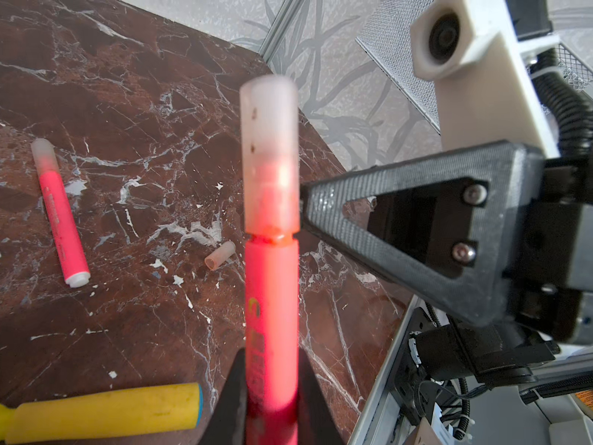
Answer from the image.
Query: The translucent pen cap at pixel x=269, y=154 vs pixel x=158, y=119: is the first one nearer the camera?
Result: Yes
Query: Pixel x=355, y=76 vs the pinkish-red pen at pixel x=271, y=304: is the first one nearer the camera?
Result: No
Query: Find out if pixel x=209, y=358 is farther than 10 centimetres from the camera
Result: Yes
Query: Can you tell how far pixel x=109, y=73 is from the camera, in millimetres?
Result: 311 millimetres
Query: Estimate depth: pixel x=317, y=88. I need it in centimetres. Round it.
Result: 73 centimetres
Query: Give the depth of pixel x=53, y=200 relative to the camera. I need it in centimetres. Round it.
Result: 19 centimetres
